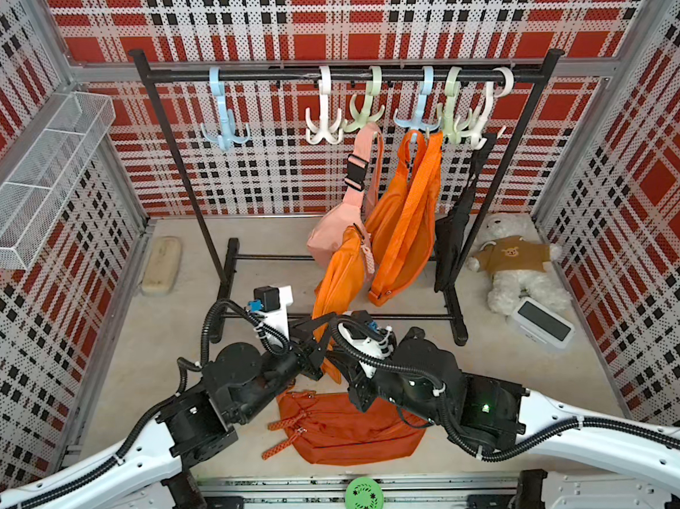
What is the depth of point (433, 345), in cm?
50.9
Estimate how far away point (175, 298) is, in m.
1.077
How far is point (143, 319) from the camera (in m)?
1.041
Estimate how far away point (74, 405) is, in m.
0.937
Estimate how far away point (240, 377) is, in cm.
49.5
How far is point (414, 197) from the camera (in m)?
0.795
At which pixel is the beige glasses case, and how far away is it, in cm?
(163, 262), 108.9 cm
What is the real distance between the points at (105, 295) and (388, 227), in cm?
74.6
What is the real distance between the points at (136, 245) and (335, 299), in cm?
81.7
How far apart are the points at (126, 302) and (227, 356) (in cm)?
68.7
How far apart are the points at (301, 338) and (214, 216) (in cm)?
79.3
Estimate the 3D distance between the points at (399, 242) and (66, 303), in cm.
73.7
